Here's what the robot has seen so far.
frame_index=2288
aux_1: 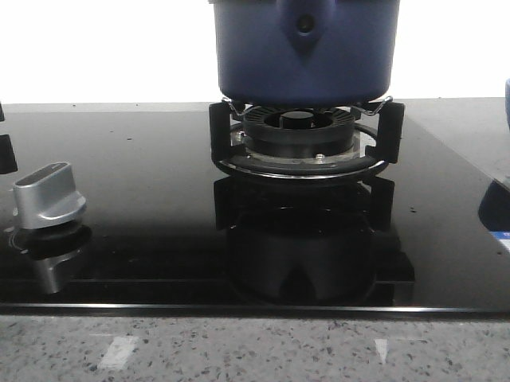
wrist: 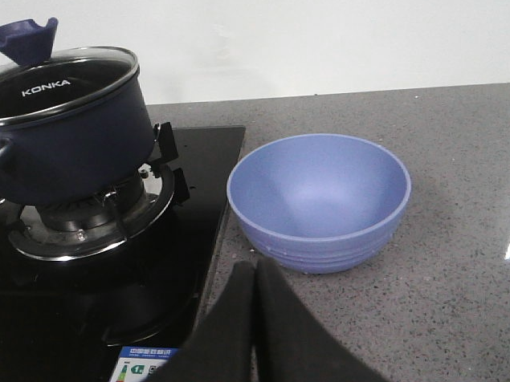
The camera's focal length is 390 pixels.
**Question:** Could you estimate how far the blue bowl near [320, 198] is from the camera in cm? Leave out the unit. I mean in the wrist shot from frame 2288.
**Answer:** 39.7

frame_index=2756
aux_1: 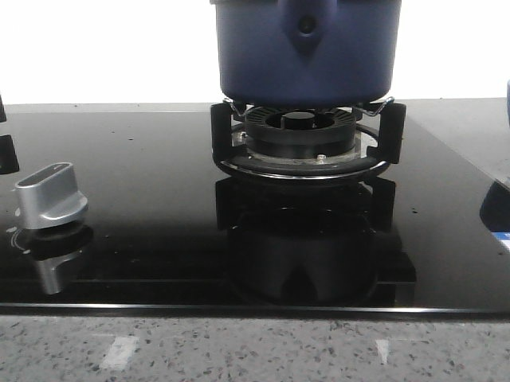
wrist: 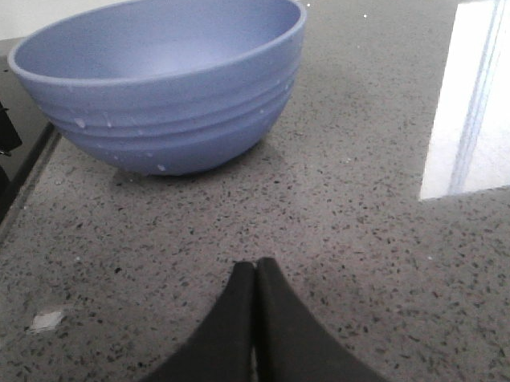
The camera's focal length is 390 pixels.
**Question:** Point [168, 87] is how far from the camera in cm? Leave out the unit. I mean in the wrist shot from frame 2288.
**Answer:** 64.5

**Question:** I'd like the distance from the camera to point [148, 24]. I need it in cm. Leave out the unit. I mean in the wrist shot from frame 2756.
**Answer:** 26.7

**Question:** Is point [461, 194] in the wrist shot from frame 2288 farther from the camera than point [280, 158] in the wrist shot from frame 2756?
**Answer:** Yes.

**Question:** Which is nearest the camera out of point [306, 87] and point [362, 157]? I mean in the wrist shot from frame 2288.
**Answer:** point [362, 157]

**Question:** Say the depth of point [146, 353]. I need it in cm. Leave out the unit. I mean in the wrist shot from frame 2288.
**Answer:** 29.5

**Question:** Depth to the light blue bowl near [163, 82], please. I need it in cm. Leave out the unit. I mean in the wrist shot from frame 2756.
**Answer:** 14.9

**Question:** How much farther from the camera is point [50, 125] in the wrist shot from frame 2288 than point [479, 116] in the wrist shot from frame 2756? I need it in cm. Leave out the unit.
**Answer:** 6.2

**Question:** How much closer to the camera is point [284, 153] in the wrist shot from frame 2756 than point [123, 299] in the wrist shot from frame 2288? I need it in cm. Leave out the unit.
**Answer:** 10.7

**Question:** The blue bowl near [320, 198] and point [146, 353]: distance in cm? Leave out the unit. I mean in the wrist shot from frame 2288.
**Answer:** 21.0

